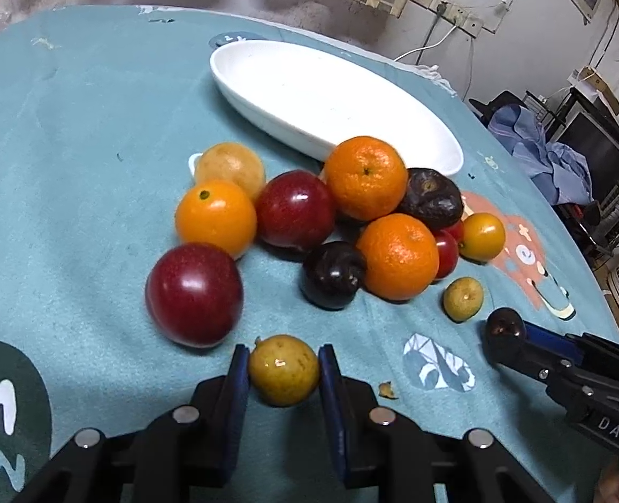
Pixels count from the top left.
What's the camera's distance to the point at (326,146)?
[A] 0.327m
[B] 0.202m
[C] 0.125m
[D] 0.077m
[B]
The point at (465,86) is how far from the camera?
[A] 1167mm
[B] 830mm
[A]
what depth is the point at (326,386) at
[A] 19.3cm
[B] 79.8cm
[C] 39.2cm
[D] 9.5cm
[D]
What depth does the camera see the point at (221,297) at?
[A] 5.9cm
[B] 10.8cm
[B]
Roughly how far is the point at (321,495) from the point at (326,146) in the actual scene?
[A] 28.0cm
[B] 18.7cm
[B]
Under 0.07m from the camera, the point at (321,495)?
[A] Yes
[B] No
[B]
